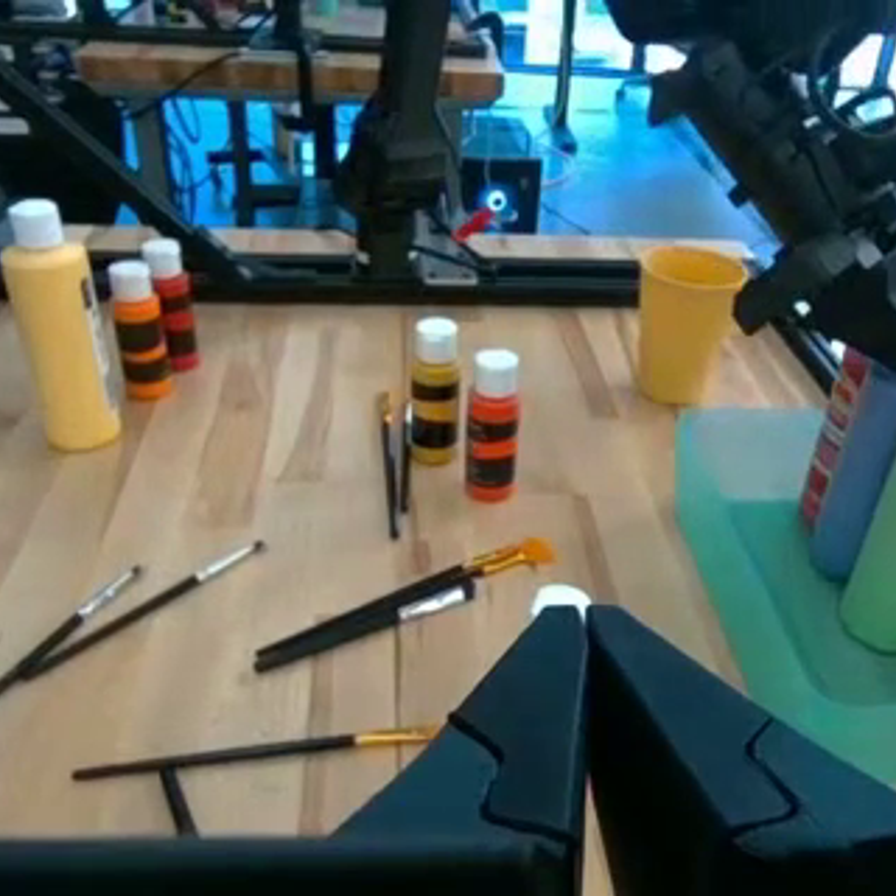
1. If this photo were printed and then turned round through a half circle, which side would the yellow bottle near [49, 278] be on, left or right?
Right
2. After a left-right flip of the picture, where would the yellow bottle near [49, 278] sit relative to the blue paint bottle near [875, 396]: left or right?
Right
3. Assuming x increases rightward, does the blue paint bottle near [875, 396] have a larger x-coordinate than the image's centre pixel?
Yes
